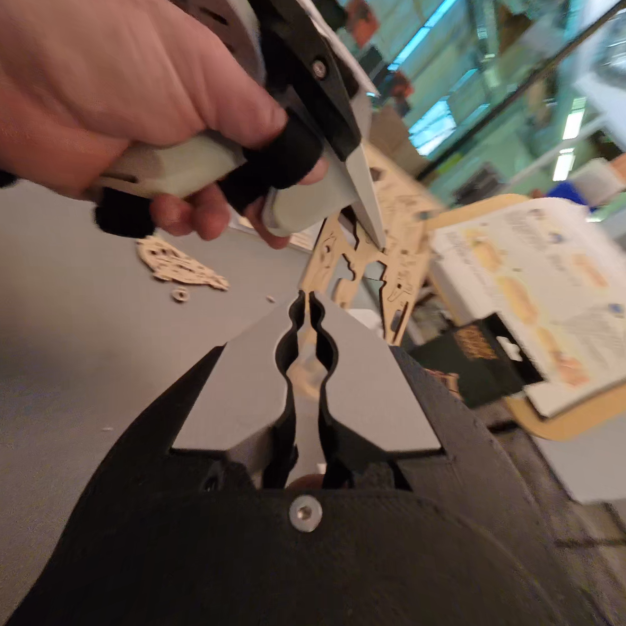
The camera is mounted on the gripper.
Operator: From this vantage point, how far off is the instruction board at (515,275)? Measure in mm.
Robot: 416
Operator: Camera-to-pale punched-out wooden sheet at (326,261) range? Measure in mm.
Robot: 167
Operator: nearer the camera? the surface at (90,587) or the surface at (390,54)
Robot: surface at (90,587)
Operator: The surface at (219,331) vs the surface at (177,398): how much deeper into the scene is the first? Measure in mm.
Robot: 216
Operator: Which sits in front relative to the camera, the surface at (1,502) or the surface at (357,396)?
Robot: surface at (357,396)
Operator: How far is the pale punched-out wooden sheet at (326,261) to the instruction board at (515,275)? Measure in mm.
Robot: 383
